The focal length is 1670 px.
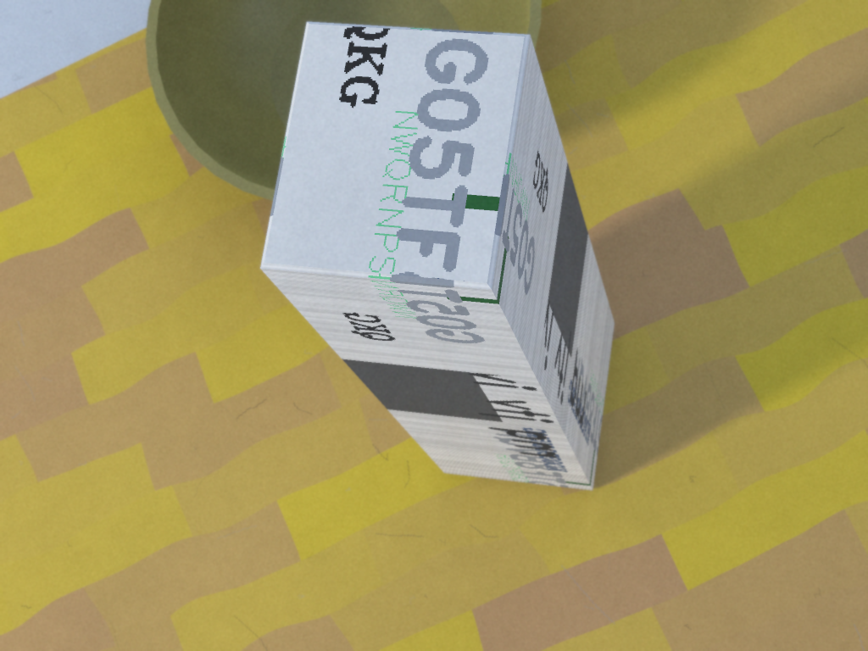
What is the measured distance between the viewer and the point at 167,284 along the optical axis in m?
0.474

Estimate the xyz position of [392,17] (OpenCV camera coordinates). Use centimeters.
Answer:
(-1.2, -8.9, 48.0)

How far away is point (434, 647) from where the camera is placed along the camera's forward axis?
1.412ft

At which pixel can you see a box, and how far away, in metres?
[445,246], 0.274 metres

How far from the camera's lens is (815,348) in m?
0.434

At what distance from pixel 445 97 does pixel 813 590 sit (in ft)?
0.639

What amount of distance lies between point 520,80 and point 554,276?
0.210ft

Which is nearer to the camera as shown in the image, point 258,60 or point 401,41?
point 401,41

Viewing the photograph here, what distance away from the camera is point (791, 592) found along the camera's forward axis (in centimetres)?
41.8

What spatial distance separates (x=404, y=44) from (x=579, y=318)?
0.109 meters

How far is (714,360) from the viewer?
438 millimetres

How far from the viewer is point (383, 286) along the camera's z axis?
0.915 feet

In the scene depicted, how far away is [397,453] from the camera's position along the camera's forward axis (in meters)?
0.447

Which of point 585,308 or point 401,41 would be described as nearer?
point 401,41

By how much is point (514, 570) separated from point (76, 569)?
12.1cm

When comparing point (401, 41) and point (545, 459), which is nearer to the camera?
point (401, 41)

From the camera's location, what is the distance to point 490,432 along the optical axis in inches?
15.03

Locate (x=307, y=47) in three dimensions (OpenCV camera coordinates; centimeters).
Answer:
(-2.2, -4.8, 28.9)
